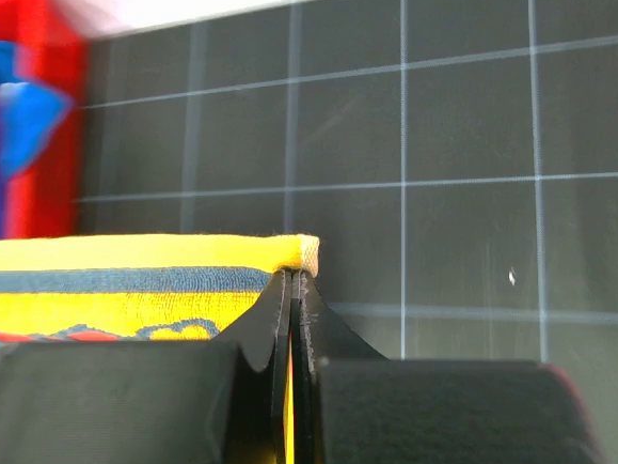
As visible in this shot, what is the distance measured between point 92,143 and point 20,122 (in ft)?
0.278

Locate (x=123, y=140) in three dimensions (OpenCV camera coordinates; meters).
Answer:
(-0.204, -0.100, 0.453)

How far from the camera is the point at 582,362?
0.309m

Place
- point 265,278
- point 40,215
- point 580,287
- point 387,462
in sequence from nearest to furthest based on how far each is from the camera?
point 387,462
point 265,278
point 580,287
point 40,215

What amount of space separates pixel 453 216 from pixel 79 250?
0.924 feet

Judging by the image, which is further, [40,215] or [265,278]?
[40,215]

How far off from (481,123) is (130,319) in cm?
31.1

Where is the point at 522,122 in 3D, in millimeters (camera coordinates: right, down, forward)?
(174, -89, 342)

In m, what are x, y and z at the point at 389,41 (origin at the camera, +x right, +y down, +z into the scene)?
(0.073, -0.174, 0.383)

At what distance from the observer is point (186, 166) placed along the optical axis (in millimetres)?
426

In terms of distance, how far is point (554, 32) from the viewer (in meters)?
0.344

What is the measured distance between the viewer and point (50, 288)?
16.4 centimetres

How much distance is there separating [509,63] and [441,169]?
104 millimetres

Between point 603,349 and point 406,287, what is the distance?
14.7cm

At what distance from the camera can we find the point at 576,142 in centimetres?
32.9

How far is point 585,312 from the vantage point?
1.026 feet

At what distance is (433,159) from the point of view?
35.8 cm

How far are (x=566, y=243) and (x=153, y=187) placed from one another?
382mm

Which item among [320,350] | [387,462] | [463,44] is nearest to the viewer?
[387,462]

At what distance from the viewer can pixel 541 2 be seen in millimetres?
349

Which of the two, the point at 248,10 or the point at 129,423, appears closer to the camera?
the point at 129,423

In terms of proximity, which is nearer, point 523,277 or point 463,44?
point 523,277

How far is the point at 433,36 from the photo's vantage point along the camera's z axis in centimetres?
37.1
